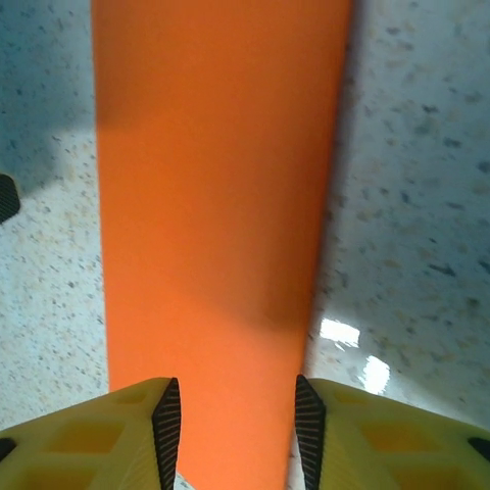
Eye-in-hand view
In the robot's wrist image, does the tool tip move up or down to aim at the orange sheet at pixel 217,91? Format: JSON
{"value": "up"}
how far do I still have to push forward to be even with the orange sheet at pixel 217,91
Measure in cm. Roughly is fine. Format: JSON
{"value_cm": 5}
